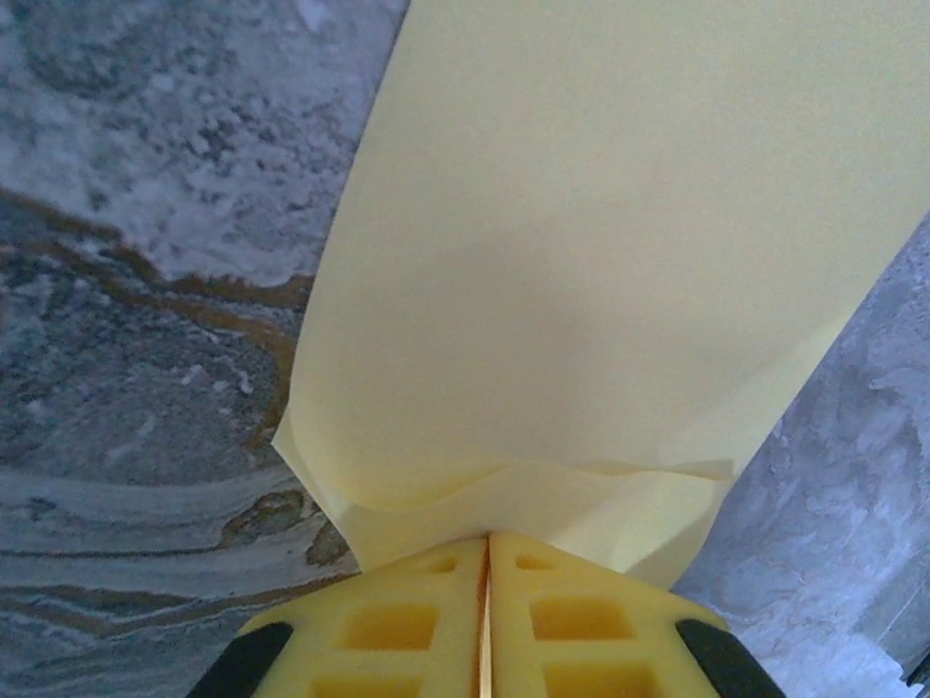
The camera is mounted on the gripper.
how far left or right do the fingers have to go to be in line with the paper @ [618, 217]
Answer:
0.017 meters to the right.
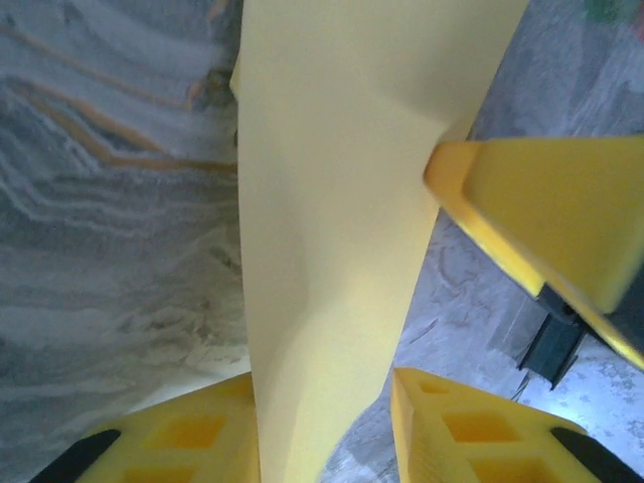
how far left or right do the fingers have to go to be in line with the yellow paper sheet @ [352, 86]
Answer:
0.004 meters to the right.
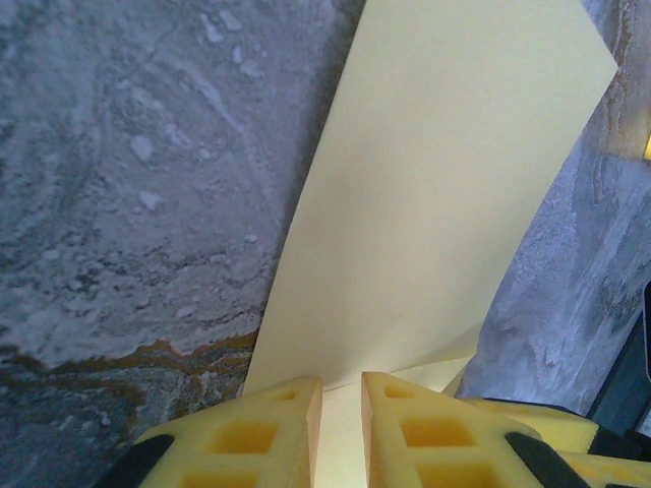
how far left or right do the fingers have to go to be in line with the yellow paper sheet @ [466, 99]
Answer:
0.029 meters to the right.
